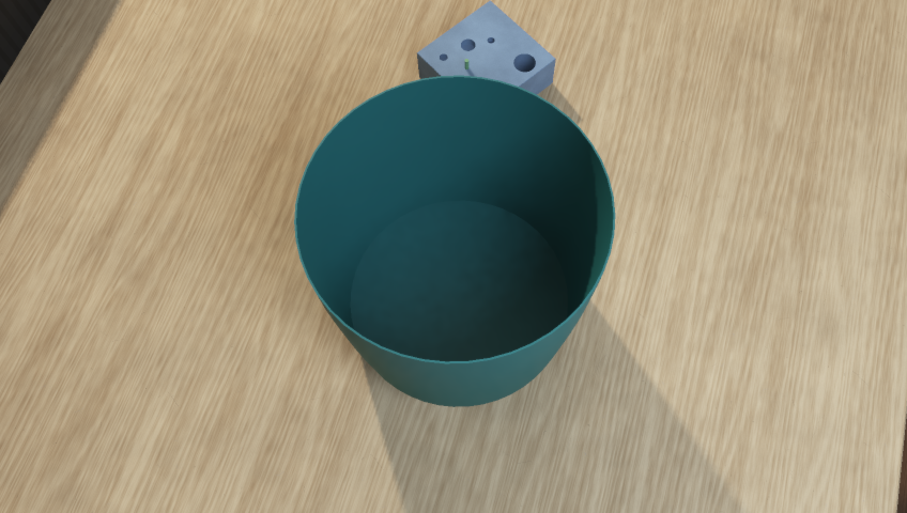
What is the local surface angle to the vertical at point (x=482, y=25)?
about 90 degrees
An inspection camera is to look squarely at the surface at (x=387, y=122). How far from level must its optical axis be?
about 3 degrees
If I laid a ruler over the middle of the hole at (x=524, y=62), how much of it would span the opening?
about 1 inch
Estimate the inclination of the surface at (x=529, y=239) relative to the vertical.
about 90 degrees
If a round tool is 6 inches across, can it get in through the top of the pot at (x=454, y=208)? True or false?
true
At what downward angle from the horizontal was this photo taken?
about 67 degrees
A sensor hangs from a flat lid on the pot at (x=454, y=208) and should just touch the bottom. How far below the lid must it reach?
about 8 inches
